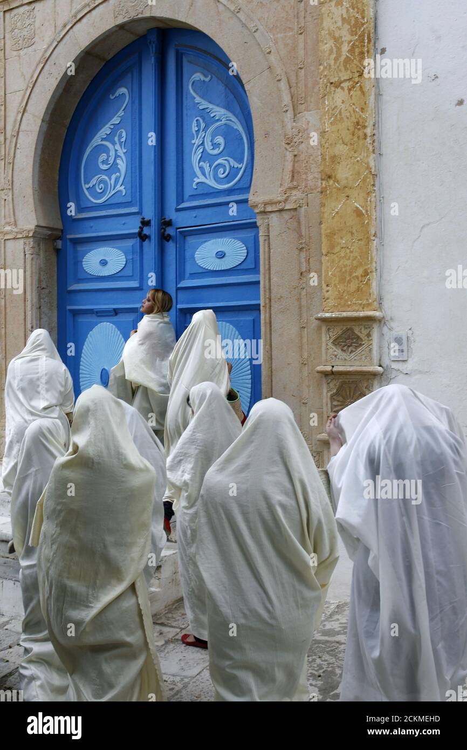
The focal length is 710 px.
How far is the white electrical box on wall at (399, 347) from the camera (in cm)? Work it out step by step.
Opposite edges: (398, 332), (398, 361)
Physical size ≈ 18.1 cm
Apparent size = 361 − 332 = 29 px
Depth = focal length × physical size ÷ apparent size = 710 × 18.1 ÷ 29 = 443.1 cm
